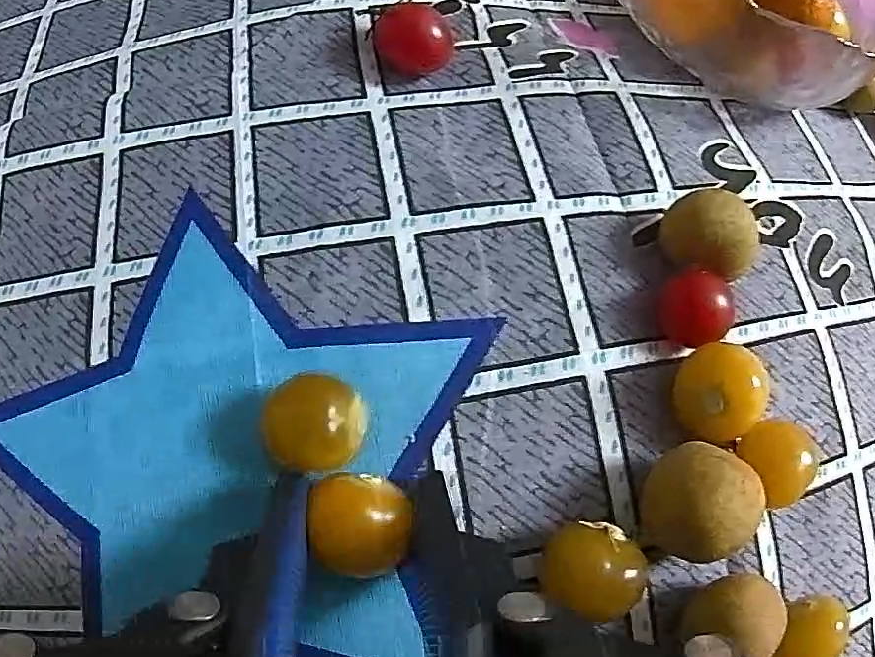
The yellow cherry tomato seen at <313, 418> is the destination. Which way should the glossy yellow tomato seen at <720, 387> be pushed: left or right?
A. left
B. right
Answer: A
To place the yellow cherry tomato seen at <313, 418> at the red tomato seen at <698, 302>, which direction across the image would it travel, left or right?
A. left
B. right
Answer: B
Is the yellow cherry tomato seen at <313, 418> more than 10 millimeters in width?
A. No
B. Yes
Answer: B
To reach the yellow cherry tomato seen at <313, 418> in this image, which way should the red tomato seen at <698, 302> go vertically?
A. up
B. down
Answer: B
